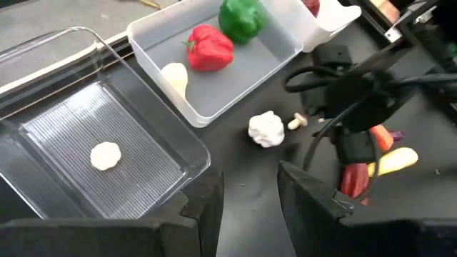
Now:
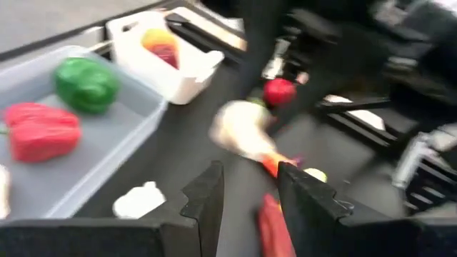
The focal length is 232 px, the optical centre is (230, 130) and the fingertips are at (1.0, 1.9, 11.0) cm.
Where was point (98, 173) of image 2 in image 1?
[242, 95]
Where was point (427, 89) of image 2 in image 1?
out of view
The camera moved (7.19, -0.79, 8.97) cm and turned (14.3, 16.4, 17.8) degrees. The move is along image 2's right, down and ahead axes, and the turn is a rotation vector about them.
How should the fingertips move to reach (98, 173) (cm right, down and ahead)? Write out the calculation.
Match in image 1: (242, 95)
Lens distortion: small
Without the rotation = (242, 95) rotated by (-14.3, -16.4, -17.8) degrees = (173, 161)
Shift in x = 173 - 98 = 75 px
Pixels from centre = 173 - 230 = -57 px
Depth = (focal length × move right - pixels from centre × move ahead) / shift = (232 × 7.19 - (-57) × 8.97) / 75 = (1668.08 - (-511.29)) / 75 = 2179.37 / 75 = 29.1 cm
Right of the camera = (x - centre x) × depth / focal length = (98 - 230) × 29.1 / 232 = -16.6 cm
Down from the camera = (y - centre y) × depth / focal length = (173 - 130) × 29.1 / 232 = 5.4 cm
Offset = (right, down, depth) - fingertips = (-16.6, 5.4, 29.1) - (1.0, 1.9, 11.0) = (-17.6, 3.5, 18.1) cm
Between the fingers? no
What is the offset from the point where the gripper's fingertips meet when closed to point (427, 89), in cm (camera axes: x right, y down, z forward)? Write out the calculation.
Match in image 1: out of view, so can't triangulate
Depth by eye ≈ 11.5 cm
Right of the camera ≈ 9.9 cm
Down from the camera ≈ -2.1 cm
Offset = (right, down, depth) - fingertips = (9.9, -2.1, 11.5) - (1.0, 1.9, 11.0) = (8.9, -4.0, 0.5) cm
Between the fingers? no
